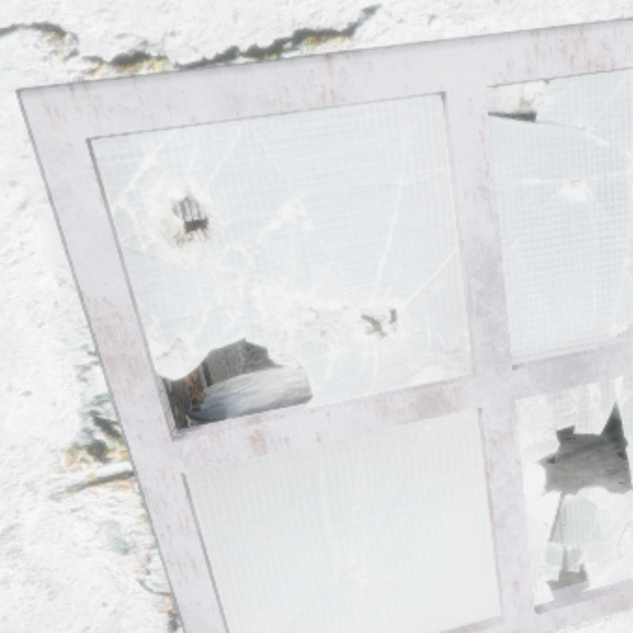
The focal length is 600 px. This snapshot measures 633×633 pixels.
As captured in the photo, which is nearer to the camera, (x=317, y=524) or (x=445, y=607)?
(x=445, y=607)

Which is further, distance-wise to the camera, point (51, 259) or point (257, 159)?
point (257, 159)

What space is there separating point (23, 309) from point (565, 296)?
8.48 meters

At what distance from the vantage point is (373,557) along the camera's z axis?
7623 mm

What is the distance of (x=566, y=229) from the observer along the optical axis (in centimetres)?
886

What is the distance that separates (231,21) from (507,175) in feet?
22.9

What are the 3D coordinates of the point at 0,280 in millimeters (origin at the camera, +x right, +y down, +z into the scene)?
(-974, -101, 2066)

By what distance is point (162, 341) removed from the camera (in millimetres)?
5935

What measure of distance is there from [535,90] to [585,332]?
1355 centimetres

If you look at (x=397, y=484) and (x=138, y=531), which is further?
(x=397, y=484)

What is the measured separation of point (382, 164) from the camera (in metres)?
19.9

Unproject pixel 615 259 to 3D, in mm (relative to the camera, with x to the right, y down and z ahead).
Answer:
(4754, -890, 8953)

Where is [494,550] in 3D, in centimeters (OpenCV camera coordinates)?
(79, 104, 248)

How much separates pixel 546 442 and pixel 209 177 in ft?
46.3

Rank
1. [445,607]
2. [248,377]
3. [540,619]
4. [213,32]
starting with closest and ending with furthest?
[213,32]
[540,619]
[445,607]
[248,377]

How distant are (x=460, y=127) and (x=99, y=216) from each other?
1.25 meters

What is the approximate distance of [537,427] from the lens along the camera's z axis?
31.3 ft

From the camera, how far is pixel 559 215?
9832mm

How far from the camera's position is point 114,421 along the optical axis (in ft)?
7.13

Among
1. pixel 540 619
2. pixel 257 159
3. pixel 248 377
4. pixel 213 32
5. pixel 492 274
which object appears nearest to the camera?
pixel 213 32

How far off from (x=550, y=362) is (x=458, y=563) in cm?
570

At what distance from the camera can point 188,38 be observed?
6.47 ft

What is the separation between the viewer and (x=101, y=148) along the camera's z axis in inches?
280
